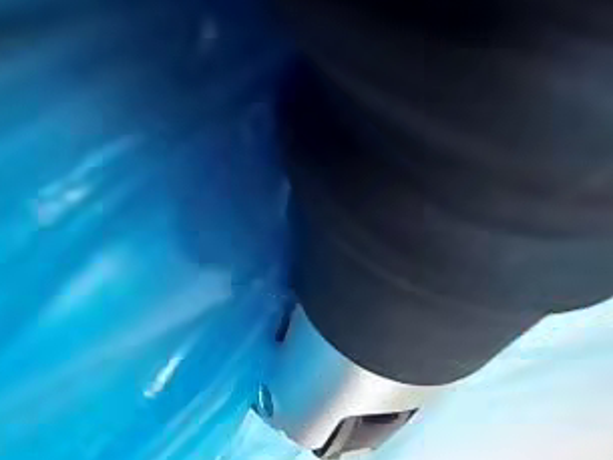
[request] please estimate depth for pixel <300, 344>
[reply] ~133 mm.
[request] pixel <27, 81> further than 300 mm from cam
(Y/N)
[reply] N.
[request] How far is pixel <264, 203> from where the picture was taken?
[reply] ~126 mm.
